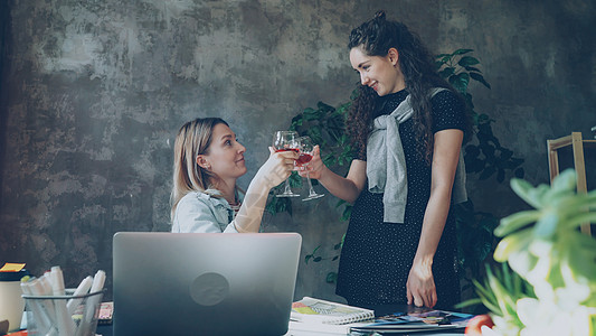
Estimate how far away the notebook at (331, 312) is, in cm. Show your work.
Edges: (291, 308), (374, 316)
Physical span across the line of sight ≈ 21.2 cm
Apparent span = sqrt((374 - 291)^2 + (316 - 308)^2) = 83 px
Focal length ≈ 460 px
Distance from the camera = focal length * physical span / apparent span = 460 * 21.2 / 83 = 117.5 cm
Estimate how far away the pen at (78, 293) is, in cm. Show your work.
Edges: (91, 276), (68, 312)
Physical span across the line of sight ≈ 8.0 cm
Apparent span = sqrt((91 - 68)^2 + (312 - 276)^2) = 43 px
Distance from the camera = focal length * physical span / apparent span = 460 * 8.0 / 43 = 85.6 cm
